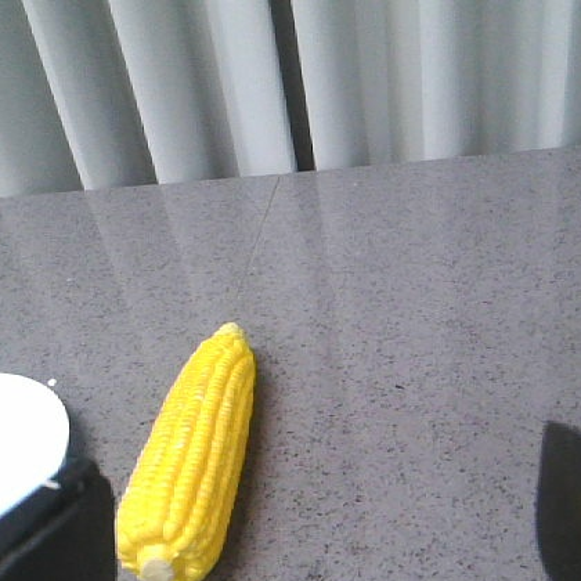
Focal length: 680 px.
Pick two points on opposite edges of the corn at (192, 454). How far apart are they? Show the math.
Real size: about 4.6 cm
Edges: (149, 440), (239, 470)
Apparent size = sqrt((239 - 149)^2 + (470 - 440)^2) = 95 px
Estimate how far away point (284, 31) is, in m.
0.662
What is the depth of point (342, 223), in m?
0.604
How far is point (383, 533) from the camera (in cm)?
32.1
